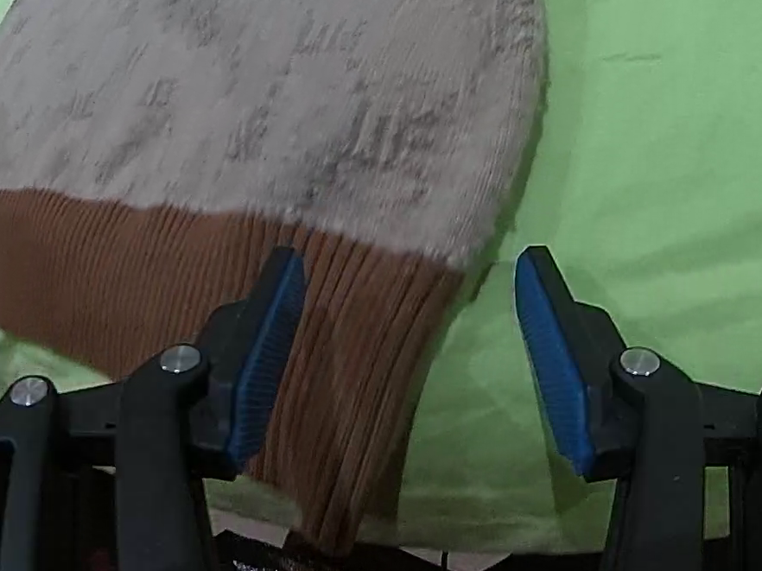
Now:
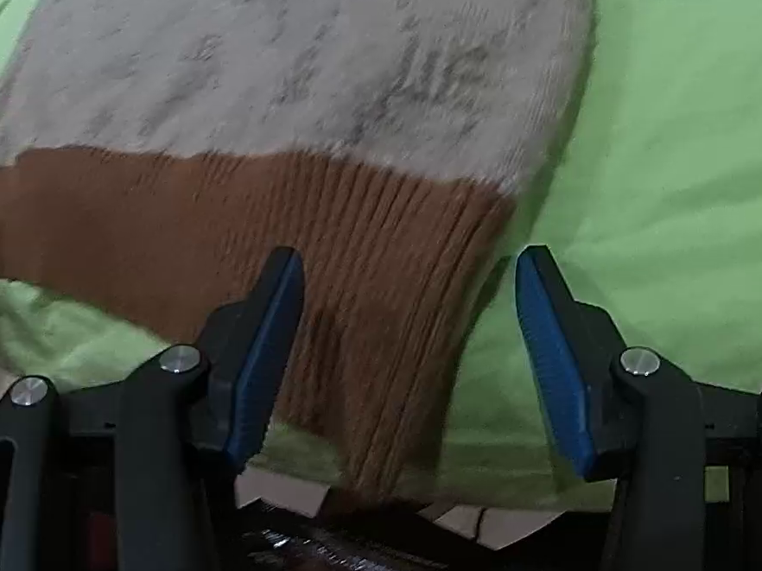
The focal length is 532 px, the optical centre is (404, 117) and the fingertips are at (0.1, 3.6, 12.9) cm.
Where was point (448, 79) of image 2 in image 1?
[398, 145]
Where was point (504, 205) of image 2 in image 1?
[451, 277]
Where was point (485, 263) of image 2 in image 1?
[432, 334]
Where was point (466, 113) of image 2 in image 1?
[416, 180]
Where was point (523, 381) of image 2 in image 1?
[477, 436]
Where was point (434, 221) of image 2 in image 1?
[384, 291]
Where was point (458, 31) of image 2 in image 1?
[408, 95]
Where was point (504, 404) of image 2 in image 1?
[460, 460]
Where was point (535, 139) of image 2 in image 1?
[483, 211]
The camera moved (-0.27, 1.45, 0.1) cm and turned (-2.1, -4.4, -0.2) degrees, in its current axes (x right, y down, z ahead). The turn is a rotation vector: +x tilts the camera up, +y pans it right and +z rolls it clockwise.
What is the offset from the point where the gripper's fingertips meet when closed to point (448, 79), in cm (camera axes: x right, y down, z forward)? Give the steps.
Match in image 1: (398, 145)
Lens distortion: small
Without the rotation = (398, 145) rotated by (2.1, 4.4, 0.2) degrees = (439, 126)
Disparity in y = 126 - 79 = 47 px
Pixels from centre = 126 - 117 = 9 px
Depth = (focal length · move down - pixels from centre · move ahead) / disparity = (532 · 1.45 - 9 · 0.1) / 47 = (771.4 - 0.9) / 47 = 770.5 / 47 = 16.4 cm
Right of the camera = (x - centre x) · depth / focal length = (448 - 404) · 16.4 / 532 = 1.4 cm
Down from the camera = (y - centre y) · depth / focal length = (79 - 117) · 16.4 / 532 = -1.2 cm
From the fingertips = (right, down, depth) - fingertips = (1.4, -1.2, 16.4) - (0.1, 3.6, 12.9) = (1.3, -4.8, 3.5) cm
Between the fingers? no
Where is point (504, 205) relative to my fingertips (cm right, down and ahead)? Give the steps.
Match in image 1: (451, 277)
Lens distortion: small
Without the rotation = (451, 277) rotated by (2.1, 4.4, 0.2) degrees = (491, 258)
Disparity in y = 258 - 205 = 53 px
Pixels from centre = 258 - 117 = 141 px
Depth = (focal length · move down - pixels from centre · move ahead) / disparity = (532 · 1.45 - 141 · 0.1) / 53 = (771.4 - 14.1) / 53 = 757.3 / 53 = 14.3 cm
Right of the camera = (x - centre x) · depth / focal length = (504 - 404) · 14.3 / 532 = 2.7 cm
Down from the camera = (y - centre y) · depth / focal length = (205 - 117) · 14.3 / 532 = 2.4 cm
From the fingertips = (right, down, depth) - fingertips = (2.7, 2.4, 14.3) - (0.1, 3.6, 12.9) = (2.6, -1.2, 1.4) cm
Between the fingers? no
